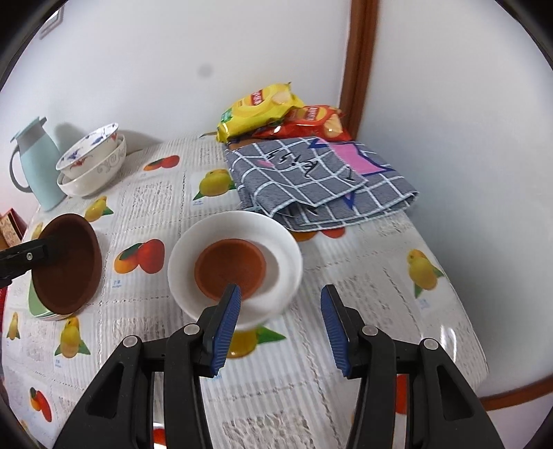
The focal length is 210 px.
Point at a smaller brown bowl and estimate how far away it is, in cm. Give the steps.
Position in the image: (231, 268)
Opposite edges: (193, 270), (266, 268)
Apparent span = √((266 - 193)² + (270 - 268)²) = 73 px
Real span ≈ 7.2 cm
Depth = focal length · real span / apparent span = 210 · 7.2 / 73 = 20.7 cm
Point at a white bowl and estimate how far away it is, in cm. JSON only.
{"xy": [277, 238], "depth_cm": 21.0}
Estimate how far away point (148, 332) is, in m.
0.18
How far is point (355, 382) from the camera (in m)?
0.16
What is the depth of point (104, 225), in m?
0.27
